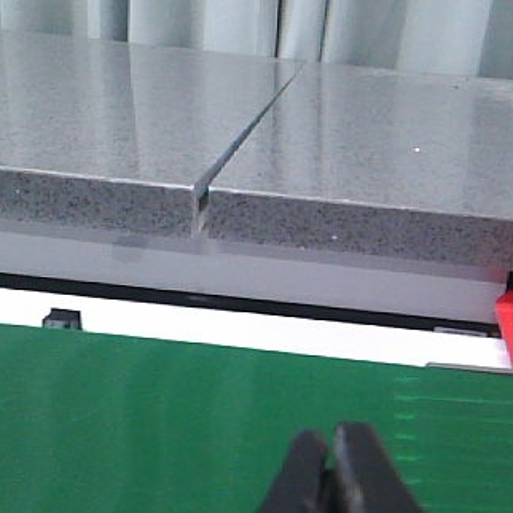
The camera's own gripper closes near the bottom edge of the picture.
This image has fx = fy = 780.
the green conveyor belt horizontal side vs hand = Left.
tool tip to the green conveyor belt along axis = 17.0 cm.
